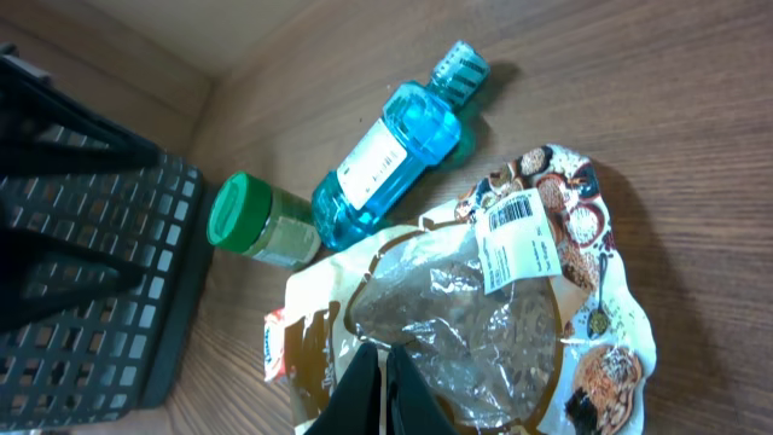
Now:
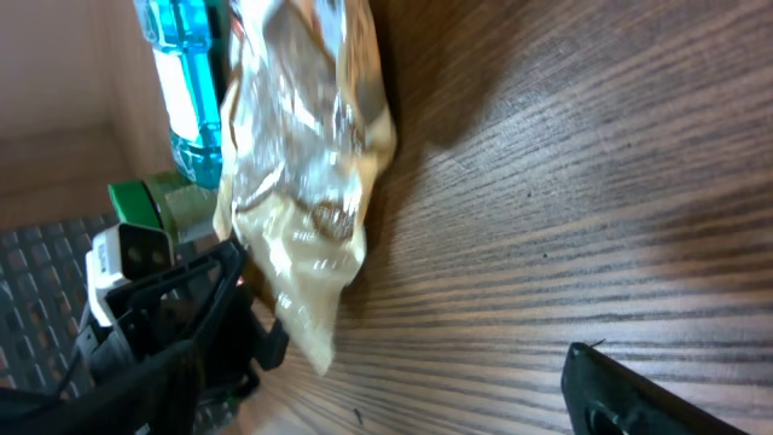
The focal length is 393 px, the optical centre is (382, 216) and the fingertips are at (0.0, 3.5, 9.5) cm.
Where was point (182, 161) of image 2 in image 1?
[328, 210]
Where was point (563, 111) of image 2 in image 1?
out of view
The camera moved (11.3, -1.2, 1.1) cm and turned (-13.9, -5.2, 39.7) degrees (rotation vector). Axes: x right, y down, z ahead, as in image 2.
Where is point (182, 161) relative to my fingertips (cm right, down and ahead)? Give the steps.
In image 1: (328, 210)
Lens distortion: small
Corrected for the turn = (328, 210) rotated by (13.9, 5.2, -39.7) degrees = (337, 146)
Shift in x = 337 - 182 = 155 px
Pixels from centre = 337 - 382 = -45 px
Depth = (focal length * move right - pixels from centre * move ahead) / shift = (393 * 11.3 - (-45) * 1.1) / 155 = (4440.9 - (-49.5)) / 155 = 4490.4 / 155 = 29.0 cm
Right of the camera = (x - centre x) * depth / focal length = (182 - 382) * 29.0 / 393 = -14.8 cm
Down from the camera = (y - centre y) * depth / focal length = (161 - 216) * 29.0 / 393 = -4.1 cm
Offset = (right, down, depth) - fingertips = (-14.8, -4.1, 29.0) - (0.0, 3.5, 9.5) = (-14.8, -7.6, 19.5) cm
Between the fingers? no
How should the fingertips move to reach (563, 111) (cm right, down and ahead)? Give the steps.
In image 1: out of view, so can't triangulate
Depth: about 10.4 cm
Right of the camera = (x - centre x) * depth / focal length = (563 - 382) * 10.4 / 393 = 4.8 cm
Down from the camera = (y - centre y) * depth / focal length = (111 - 216) * 10.4 / 393 = -2.8 cm
Offset = (right, down, depth) - fingertips = (4.8, -2.8, 10.4) - (0.0, 3.5, 9.5) = (4.8, -6.3, 0.9) cm
Between the fingers? no
